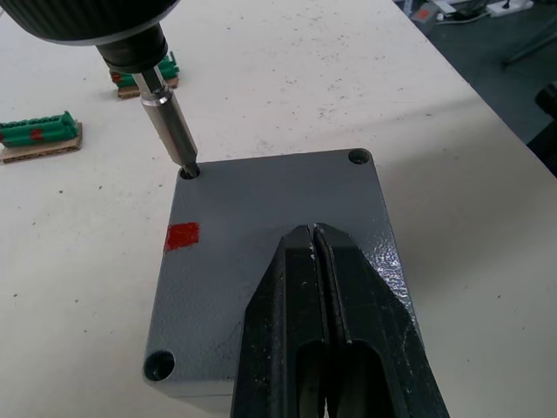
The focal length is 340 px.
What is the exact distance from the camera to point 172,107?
10.6 cm

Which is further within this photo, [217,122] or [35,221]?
[217,122]

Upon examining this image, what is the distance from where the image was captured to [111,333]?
0.15 metres

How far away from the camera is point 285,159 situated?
0.430 feet

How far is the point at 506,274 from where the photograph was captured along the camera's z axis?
0.513ft

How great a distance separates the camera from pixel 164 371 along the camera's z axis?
0.295ft

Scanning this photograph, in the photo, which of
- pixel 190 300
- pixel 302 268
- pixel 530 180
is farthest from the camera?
pixel 530 180

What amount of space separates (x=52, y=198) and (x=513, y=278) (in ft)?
0.83

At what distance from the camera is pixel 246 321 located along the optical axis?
66mm

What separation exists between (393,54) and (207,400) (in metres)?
0.27

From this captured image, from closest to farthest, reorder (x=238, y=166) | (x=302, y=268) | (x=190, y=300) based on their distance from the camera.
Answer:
(x=302, y=268) → (x=190, y=300) → (x=238, y=166)

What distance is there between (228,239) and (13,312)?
0.13 metres

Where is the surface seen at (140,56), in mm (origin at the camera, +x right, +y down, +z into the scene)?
(-35, -38, 85)

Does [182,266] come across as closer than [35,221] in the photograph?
Yes

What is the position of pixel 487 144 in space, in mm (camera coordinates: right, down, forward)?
(127, -39, 207)

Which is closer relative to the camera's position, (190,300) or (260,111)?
(190,300)

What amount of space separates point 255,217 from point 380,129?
140 mm

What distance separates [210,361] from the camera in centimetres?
8.7

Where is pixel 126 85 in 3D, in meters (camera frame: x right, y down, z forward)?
(-0.115, -0.091, 0.255)

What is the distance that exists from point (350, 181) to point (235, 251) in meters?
0.05

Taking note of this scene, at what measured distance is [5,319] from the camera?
0.16 metres

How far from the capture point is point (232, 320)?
0.09m

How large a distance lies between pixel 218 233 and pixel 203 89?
18.4 centimetres
